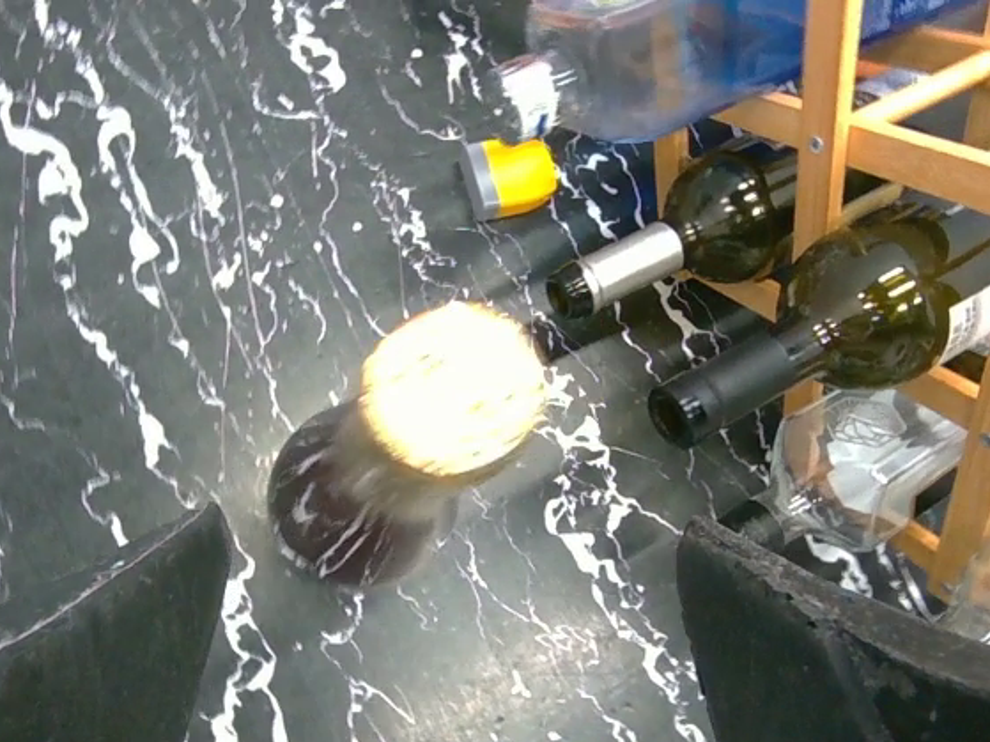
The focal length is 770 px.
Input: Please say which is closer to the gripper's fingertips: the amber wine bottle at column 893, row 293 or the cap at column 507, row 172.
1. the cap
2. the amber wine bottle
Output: 2
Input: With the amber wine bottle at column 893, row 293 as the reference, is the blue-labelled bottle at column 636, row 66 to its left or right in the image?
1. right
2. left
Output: 2
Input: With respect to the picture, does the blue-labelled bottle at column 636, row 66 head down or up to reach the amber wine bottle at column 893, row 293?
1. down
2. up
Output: 1
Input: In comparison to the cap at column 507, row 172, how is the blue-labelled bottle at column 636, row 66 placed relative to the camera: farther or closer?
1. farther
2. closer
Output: 2
